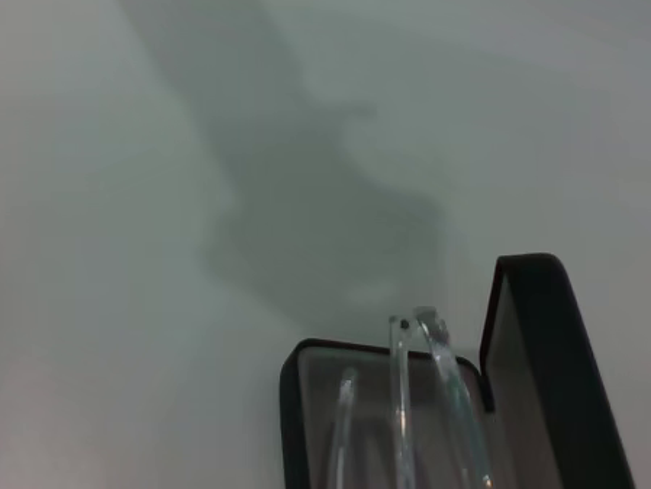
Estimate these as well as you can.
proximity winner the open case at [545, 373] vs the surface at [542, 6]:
the open case at [545, 373]
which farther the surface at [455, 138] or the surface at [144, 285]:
the surface at [455, 138]
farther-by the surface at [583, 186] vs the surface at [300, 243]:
8 centimeters
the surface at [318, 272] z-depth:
31 centimeters
